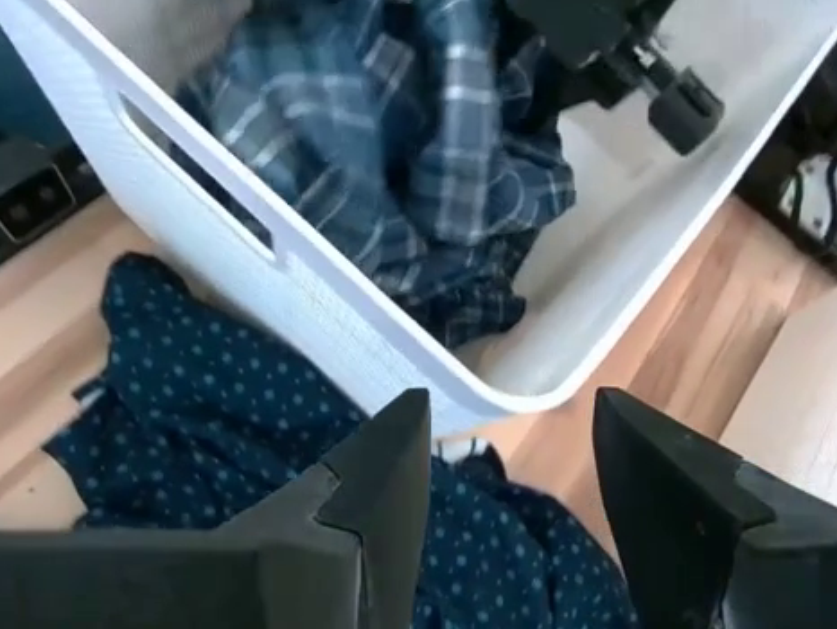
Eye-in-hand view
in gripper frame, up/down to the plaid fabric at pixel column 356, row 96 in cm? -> 5.6cm up
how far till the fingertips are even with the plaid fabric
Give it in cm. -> 16.8cm
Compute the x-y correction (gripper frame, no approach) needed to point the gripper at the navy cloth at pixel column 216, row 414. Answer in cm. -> 13.2cm left, then 9.5cm down
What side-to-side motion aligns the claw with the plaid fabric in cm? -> 5.2cm left
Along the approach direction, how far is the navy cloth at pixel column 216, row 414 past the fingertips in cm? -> 16.4cm
